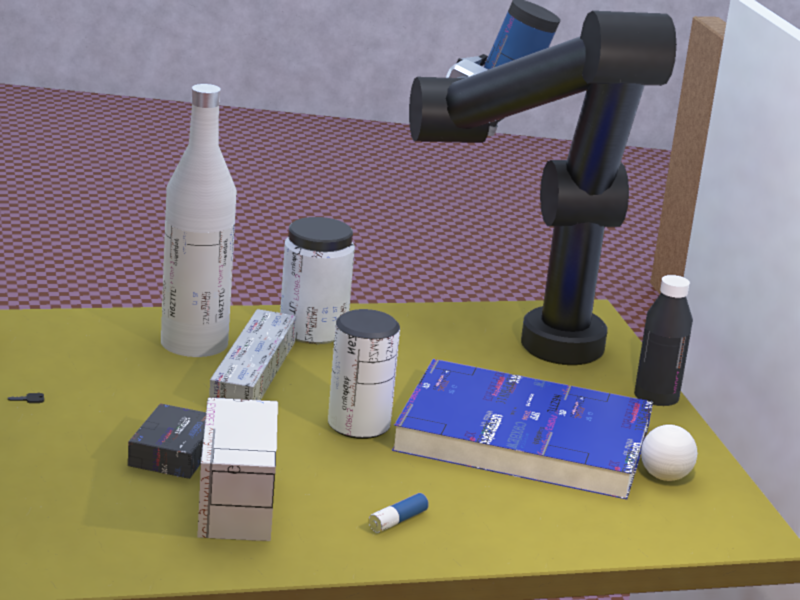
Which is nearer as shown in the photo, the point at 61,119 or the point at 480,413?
the point at 480,413

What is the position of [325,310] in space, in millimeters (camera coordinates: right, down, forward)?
(-85, 12, 2008)

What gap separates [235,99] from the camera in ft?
17.143

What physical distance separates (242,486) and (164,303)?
1.348 ft

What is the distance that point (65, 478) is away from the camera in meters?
1.708

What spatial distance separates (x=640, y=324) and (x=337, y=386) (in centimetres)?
232.3

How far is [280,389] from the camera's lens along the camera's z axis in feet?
6.296

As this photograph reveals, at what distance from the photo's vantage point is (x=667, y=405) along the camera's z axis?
196.6 centimetres

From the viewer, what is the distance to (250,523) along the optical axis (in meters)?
1.629

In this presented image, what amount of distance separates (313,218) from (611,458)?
0.475 meters

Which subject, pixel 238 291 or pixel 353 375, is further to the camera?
pixel 238 291

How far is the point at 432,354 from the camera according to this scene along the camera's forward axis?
2.033 metres

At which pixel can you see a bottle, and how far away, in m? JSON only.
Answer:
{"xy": [199, 238], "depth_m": 1.914}

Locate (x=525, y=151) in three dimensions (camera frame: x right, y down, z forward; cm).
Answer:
(36.2, -42.9, 509.8)

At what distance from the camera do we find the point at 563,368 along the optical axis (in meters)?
2.030

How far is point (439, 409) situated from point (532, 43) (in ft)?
2.082

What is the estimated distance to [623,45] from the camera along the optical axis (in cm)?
181.6

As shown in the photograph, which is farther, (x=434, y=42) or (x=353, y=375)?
(x=434, y=42)
